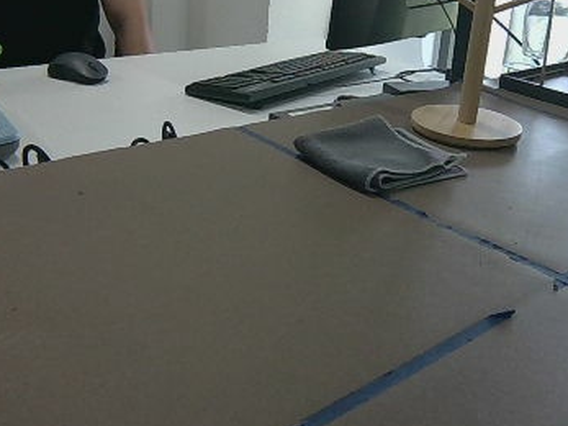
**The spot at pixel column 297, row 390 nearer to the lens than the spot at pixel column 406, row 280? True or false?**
true

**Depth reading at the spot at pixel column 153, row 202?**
roughly 62.1 centimeters

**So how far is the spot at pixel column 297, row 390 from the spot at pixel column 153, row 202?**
roughly 25.8 centimeters

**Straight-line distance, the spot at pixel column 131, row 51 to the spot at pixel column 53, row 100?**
roughly 52.8 centimeters

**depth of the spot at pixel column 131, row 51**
roughly 167.3 centimeters

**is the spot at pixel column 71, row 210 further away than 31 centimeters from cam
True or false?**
true

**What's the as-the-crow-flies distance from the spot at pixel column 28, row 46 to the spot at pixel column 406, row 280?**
roughly 124.5 centimeters

